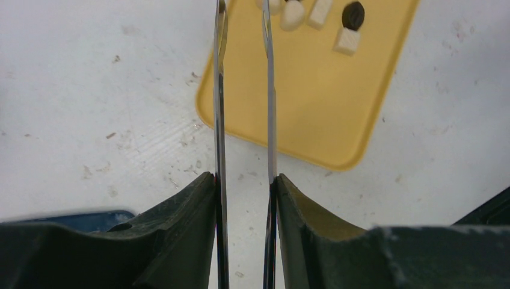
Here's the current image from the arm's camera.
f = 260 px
Q1. In which horizontal direction must the yellow tray at (x=332, y=84) be translated to be centred in the frame?
A1. left

Q2. State whether the gripper appears to the left or right of the cream cube at (x=347, y=37) in the photo.
A2. left

Q3. As the frame is displayed, does the yellow tray at (x=332, y=84) sit down or up from the cream cube at (x=347, y=37)?
A3. down

